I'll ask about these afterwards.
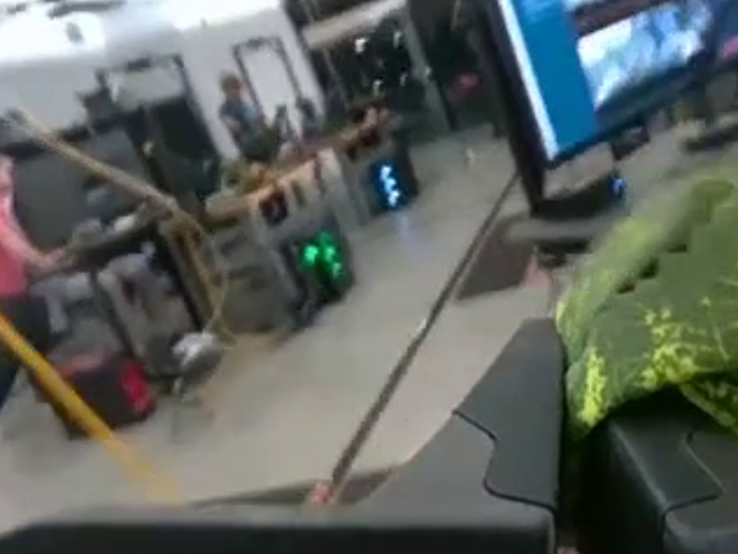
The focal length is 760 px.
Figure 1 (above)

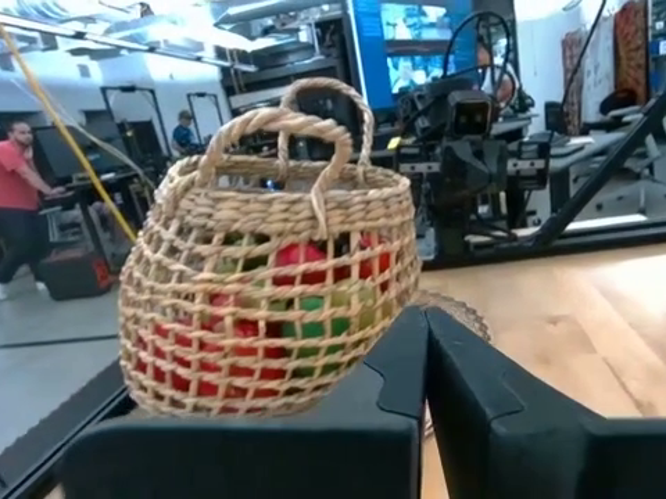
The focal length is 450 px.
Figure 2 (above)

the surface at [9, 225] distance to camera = 4.34m.
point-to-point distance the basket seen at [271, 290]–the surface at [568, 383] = 0.27m.
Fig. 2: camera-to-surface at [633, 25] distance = 3.80m.
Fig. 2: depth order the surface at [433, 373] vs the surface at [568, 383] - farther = The surface at [568, 383].
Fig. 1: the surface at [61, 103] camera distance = 5.17m.
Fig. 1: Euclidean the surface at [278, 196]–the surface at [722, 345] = 5.03m.
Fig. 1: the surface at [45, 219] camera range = 4.42m.
